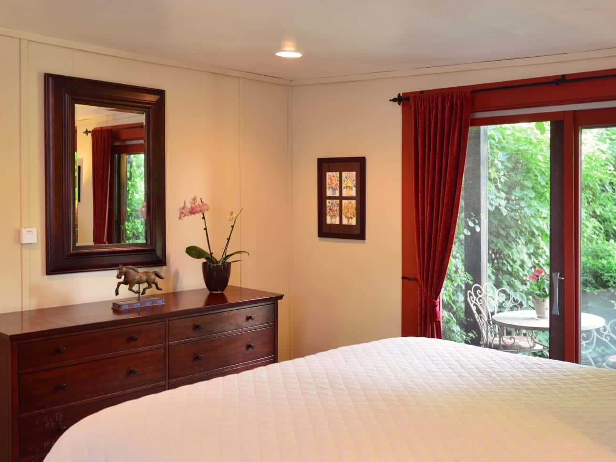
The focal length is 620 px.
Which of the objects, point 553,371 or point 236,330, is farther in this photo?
point 236,330

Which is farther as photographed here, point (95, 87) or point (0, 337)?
point (95, 87)

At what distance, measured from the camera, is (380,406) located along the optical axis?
2115mm

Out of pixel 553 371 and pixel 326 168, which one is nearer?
pixel 553 371

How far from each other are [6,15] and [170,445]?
2.36m

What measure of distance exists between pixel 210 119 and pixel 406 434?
2986 millimetres

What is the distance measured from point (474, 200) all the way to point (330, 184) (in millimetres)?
1107

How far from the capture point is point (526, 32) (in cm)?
327

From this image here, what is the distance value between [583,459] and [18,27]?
3.25 meters

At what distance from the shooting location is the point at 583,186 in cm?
374

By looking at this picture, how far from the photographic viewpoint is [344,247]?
4645 millimetres

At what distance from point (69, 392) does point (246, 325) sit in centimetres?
116

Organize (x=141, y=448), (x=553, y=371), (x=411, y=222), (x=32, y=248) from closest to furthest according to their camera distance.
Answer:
(x=141, y=448) < (x=553, y=371) < (x=32, y=248) < (x=411, y=222)

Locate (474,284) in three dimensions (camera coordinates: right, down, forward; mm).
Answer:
(1111, 354, 4121)

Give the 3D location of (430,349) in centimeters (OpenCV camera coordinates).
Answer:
(57, 56, 289)

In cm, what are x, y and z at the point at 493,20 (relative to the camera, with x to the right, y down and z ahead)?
(92, -105, 307)

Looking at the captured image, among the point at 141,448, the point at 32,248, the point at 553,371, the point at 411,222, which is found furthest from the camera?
the point at 411,222

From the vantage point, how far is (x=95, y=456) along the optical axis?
6.32 ft

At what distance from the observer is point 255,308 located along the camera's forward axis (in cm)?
391

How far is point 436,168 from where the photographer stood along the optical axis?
4.08 meters

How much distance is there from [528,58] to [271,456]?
305 centimetres

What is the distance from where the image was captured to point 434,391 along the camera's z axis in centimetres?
228

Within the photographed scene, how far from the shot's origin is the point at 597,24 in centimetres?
310
